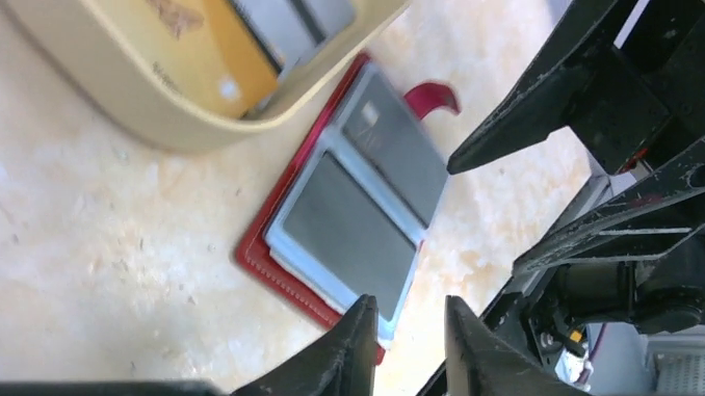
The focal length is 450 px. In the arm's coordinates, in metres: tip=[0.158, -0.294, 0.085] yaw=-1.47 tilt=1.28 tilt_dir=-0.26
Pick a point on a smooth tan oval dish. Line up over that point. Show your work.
Smooth tan oval dish: pixel (70, 25)
Spot straight below the gripper: (269, 319)
Gap right in the image ≈ -0.095 m
Gap up in the image ≈ 0.076 m
Image right, in the arm's axes = (cos(yaw), sin(yaw)) = (cos(-1.47), sin(-1.47)) = (0.101, -0.995)
Image up, in the arm's axes = (-sin(yaw), cos(yaw)) = (0.995, 0.101)
Move = gap right × image right + gap up × image up = -0.095 × (0.101, -0.995) + 0.076 × (0.995, 0.101) = (0.066, 0.102) m
New position = tip + move = (0.158, -0.294) + (0.066, 0.102) = (0.224, -0.192) m
Distance to move = √(0.066² + 0.102²) = 0.121 m
Lined up before moving (within 0.02 m)? 0.121 ≥ 0.02, so no
